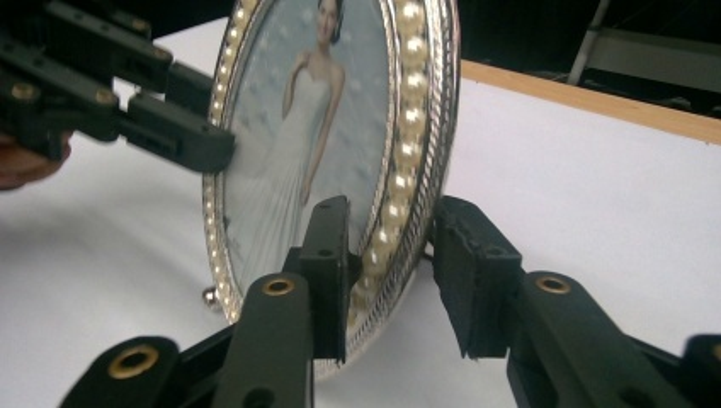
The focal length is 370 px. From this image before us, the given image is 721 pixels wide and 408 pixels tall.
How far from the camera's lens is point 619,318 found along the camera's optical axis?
0.192 meters

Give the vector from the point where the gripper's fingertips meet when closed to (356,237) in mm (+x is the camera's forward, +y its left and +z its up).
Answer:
(-3, 10, -3)

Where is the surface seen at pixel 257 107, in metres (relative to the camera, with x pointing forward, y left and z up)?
(0.159, 0.044, 0.041)

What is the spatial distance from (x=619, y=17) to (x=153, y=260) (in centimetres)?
185.0

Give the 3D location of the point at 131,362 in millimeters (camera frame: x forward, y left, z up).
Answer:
(55, 34, -24)

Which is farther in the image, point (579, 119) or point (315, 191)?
point (579, 119)

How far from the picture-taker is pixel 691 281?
0.210 meters

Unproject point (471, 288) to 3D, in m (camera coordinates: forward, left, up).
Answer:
(0.074, -0.022, -0.017)

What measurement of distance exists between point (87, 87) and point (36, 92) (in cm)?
1.5

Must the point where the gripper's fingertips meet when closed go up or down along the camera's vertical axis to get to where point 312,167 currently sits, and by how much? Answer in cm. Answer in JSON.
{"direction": "up", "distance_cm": 2.0}

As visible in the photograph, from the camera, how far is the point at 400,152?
9.1 cm

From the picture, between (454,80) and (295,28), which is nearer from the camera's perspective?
(454,80)

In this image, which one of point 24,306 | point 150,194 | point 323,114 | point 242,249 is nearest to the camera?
point 323,114

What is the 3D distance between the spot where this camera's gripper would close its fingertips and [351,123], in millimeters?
34

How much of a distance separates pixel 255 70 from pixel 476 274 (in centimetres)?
13.1

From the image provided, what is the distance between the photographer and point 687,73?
140.6 centimetres

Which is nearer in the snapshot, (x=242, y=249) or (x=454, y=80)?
(x=454, y=80)

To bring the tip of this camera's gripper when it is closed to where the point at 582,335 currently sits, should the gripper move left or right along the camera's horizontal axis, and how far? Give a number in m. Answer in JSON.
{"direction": "right", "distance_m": 0.025}

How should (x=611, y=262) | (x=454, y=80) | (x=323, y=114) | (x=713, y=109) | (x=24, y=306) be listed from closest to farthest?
1. (x=454, y=80)
2. (x=323, y=114)
3. (x=24, y=306)
4. (x=611, y=262)
5. (x=713, y=109)

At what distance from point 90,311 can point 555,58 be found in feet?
6.025

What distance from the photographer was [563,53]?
61.32 inches

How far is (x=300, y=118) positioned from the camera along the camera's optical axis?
0.139m

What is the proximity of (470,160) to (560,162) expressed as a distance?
0.072 metres

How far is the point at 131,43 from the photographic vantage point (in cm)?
16.9

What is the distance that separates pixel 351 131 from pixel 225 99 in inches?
3.14

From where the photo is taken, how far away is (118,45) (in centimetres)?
16.6

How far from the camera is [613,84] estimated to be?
5.027 feet
